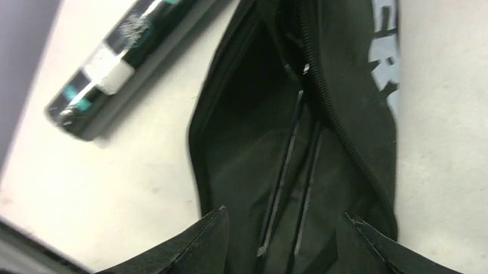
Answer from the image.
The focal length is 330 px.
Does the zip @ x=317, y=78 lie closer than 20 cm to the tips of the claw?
yes
